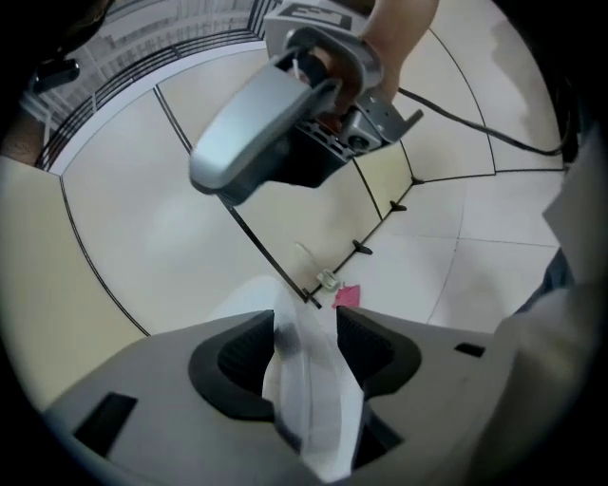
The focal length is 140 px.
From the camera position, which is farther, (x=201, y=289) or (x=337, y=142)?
(x=201, y=289)

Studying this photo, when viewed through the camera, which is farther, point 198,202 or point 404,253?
point 404,253

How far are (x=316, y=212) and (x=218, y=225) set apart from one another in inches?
21.66

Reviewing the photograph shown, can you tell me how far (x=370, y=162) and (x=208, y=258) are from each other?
1.298 metres

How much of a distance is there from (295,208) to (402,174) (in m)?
1.248

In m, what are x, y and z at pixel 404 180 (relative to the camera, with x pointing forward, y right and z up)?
(1.270, 1.028, 0.615)

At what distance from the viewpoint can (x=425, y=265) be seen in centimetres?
62.0

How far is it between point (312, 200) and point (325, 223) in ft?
0.547

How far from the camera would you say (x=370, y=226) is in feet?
3.552

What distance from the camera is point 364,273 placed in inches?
32.64

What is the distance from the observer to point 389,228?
3.373ft

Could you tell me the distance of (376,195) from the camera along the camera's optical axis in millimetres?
1084

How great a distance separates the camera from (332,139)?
113 mm

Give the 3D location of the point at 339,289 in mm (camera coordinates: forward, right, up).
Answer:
(823, 202, -305)

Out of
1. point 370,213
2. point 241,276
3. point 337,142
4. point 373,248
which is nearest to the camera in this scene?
point 337,142

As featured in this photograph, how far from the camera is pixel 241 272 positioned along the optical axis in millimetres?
708

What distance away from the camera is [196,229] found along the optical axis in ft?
1.948
